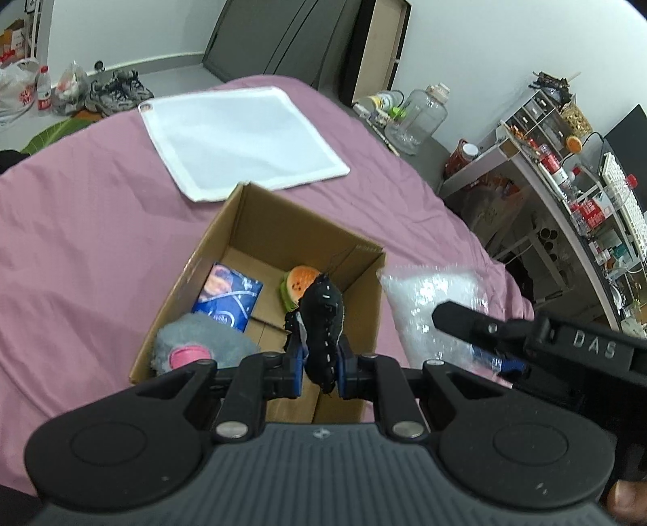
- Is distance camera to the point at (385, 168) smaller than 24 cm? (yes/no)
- no
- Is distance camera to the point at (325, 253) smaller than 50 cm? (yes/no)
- yes
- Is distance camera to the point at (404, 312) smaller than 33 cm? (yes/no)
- yes
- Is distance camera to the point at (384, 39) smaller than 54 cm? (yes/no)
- no
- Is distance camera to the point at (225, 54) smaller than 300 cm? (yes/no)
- yes
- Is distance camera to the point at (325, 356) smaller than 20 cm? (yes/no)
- yes
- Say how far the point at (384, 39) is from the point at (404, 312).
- 99.8 cm
